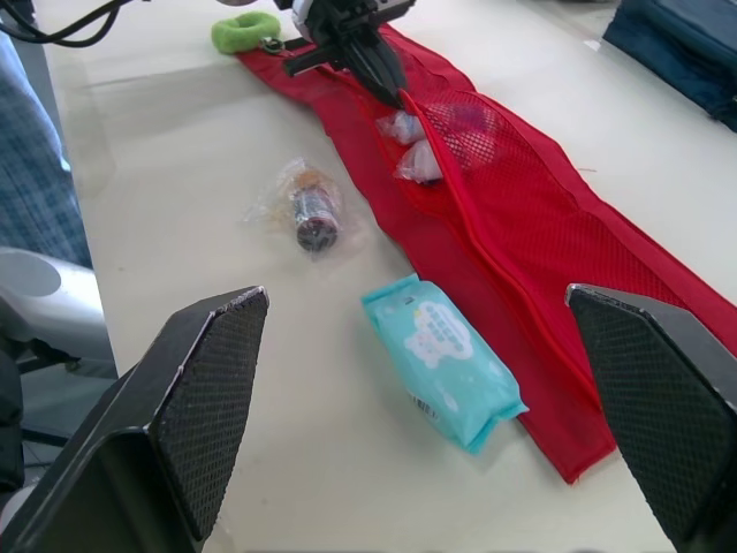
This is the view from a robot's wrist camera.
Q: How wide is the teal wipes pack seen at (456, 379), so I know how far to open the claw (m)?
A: 0.047
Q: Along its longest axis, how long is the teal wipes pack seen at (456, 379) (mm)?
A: 98
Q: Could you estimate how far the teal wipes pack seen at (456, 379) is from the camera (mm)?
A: 226
